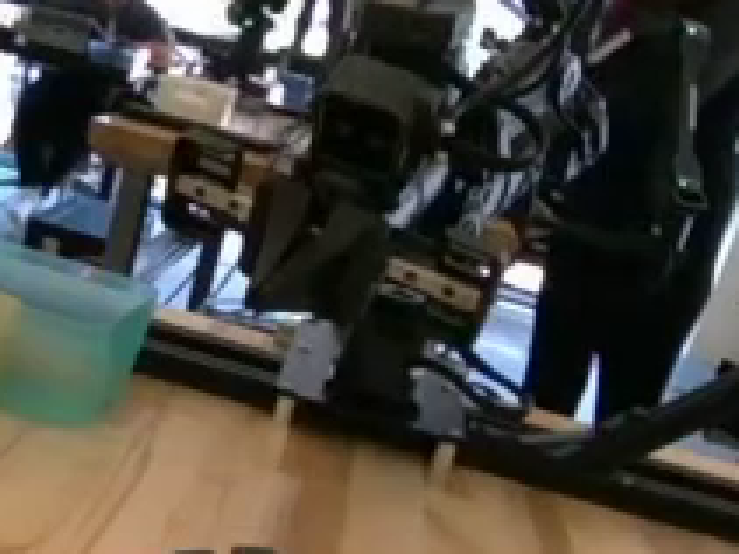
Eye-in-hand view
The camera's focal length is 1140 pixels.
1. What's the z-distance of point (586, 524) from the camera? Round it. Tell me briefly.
Roughly 73 centimetres from the viewpoint.
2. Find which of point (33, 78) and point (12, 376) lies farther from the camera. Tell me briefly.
Probably point (33, 78).
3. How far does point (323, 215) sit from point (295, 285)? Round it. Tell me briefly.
About 4 centimetres.
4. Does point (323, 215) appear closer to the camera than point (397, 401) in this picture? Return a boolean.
true
